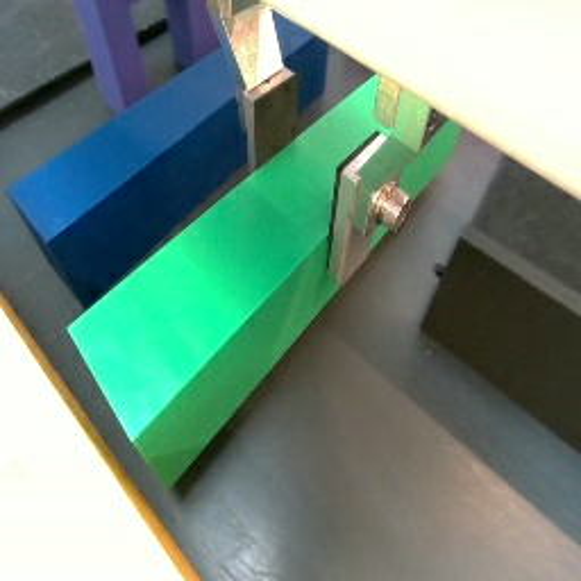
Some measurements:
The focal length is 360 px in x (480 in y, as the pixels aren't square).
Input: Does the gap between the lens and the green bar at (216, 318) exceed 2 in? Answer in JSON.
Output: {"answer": true}
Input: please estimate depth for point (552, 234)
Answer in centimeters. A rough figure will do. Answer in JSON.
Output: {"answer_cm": 18}
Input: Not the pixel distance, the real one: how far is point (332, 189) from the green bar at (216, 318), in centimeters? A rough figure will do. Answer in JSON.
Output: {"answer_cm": 7}
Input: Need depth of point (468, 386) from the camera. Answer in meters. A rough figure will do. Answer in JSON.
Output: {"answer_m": 0.16}
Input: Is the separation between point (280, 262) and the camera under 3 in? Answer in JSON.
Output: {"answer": false}
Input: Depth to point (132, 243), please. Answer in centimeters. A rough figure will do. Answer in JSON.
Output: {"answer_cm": 18}
